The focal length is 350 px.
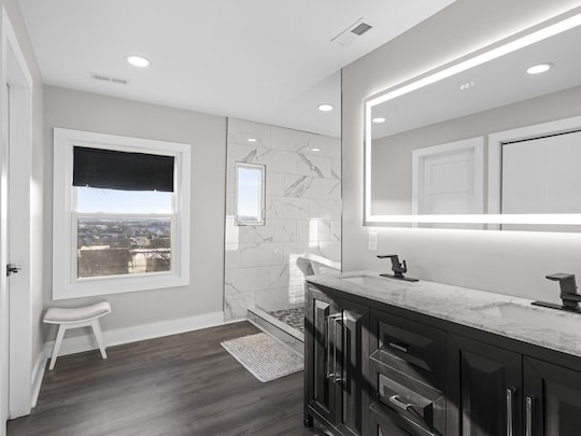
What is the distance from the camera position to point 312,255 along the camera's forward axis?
488cm

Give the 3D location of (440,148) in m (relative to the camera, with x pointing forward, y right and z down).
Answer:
(2.03, 0.89, -0.41)

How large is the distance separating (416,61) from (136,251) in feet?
10.4

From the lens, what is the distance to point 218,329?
3.94 meters

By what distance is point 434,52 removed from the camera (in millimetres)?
2047

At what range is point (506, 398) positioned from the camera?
1138mm

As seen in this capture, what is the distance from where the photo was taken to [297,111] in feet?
12.8

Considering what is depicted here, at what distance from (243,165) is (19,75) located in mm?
2359

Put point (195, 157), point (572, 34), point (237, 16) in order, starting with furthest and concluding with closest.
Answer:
point (195, 157) → point (237, 16) → point (572, 34)

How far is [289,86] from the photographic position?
3.17 meters

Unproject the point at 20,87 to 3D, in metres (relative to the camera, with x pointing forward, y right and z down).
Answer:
(2.35, -1.78, -0.86)

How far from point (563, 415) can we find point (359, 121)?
205 centimetres

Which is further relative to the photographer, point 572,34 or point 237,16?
point 237,16

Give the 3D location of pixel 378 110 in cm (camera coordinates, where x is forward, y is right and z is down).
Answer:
(241, 61, -75)

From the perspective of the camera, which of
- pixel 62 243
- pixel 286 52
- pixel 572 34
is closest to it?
pixel 572 34

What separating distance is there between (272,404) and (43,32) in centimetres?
294

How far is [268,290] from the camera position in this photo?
175 inches

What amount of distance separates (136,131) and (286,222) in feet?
6.79

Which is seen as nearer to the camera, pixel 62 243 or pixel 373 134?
pixel 373 134

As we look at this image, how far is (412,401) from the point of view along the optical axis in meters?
1.48

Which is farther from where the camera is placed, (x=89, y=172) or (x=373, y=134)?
(x=89, y=172)

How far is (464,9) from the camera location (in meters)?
1.88

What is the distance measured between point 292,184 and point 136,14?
9.31ft
